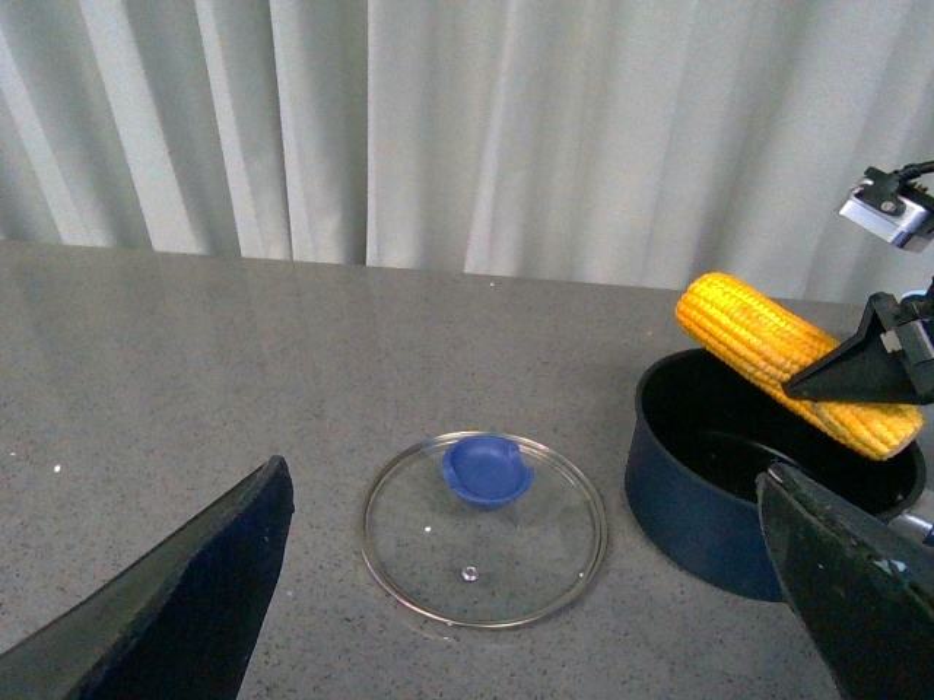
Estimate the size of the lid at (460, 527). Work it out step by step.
Physical size ≈ 16.6 cm
Opposite edges: (363, 518), (606, 542)
Size in pixels = sqrt((606 - 363)^2 + (542 - 518)^2) = 244 px
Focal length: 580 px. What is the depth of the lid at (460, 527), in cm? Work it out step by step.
Depth = focal length * physical size / size in pixels = 580 * 16.6 / 244 = 39.5 cm
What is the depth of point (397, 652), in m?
0.322
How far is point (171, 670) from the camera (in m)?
0.067
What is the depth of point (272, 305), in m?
0.676
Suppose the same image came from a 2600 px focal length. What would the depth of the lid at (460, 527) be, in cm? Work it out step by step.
Depth = focal length * physical size / size in pixels = 2600 * 16.6 / 244 = 176.9 cm
